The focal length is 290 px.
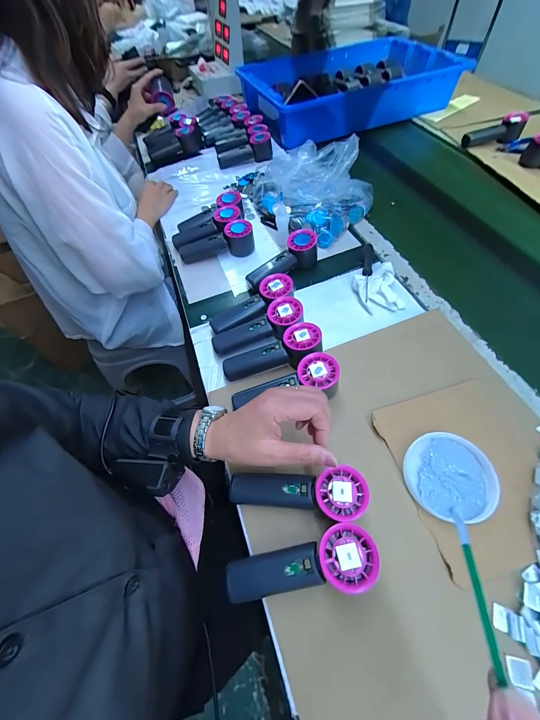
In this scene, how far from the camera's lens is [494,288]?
0.545 metres

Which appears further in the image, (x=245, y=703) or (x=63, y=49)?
(x=245, y=703)

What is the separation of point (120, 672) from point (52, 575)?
0.238 ft

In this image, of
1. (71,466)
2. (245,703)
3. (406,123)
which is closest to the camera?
(71,466)

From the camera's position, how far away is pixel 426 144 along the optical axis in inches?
33.10

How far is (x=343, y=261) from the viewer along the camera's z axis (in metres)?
0.589

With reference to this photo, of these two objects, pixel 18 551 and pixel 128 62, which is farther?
pixel 128 62

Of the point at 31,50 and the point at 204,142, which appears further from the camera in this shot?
the point at 204,142

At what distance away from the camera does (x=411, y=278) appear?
0.548m

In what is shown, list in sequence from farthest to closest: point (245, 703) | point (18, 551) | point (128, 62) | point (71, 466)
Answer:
point (128, 62) > point (245, 703) > point (71, 466) > point (18, 551)

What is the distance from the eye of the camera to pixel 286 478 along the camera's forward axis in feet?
1.119

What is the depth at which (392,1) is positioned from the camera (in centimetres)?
145.2

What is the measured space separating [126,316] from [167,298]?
108 millimetres

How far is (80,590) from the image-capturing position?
0.578ft

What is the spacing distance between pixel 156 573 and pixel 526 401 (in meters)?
0.498

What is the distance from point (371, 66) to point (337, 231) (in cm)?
93.8

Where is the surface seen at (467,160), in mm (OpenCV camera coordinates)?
(533, -538, 775)

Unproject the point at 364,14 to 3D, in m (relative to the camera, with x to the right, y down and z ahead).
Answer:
(0.384, -1.407, 1.166)

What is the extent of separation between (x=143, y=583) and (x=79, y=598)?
50 millimetres

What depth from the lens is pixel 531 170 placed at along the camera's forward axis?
0.734 meters

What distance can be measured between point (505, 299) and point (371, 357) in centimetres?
29.7

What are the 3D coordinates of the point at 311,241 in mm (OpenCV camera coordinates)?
(78, -222, 537)

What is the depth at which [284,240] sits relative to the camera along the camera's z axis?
2.011ft
